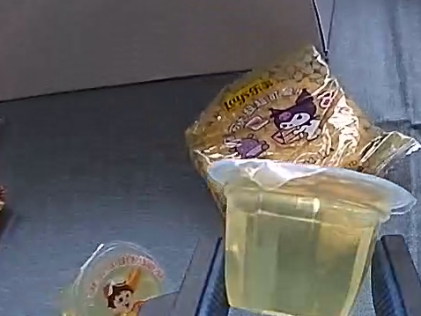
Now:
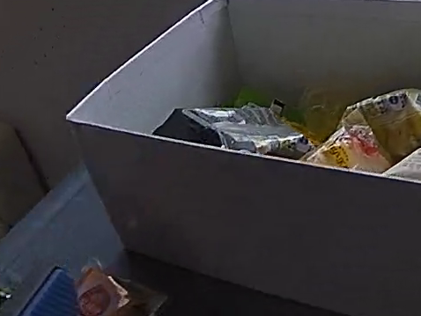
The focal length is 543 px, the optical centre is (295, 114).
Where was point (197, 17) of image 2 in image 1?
out of view
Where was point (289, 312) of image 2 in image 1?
[108, 94]
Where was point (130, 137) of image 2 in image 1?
out of view
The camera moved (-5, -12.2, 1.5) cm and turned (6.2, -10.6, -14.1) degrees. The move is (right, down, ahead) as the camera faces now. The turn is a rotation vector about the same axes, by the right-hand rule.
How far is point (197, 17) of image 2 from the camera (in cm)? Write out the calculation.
Match in image 1: out of view, so can't triangulate
Depth by eye ≈ 45.1 cm
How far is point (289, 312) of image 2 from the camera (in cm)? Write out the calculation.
Match in image 1: (108, 94)
Lens distortion: too large to triangulate
Depth by eye ≈ 32.8 cm
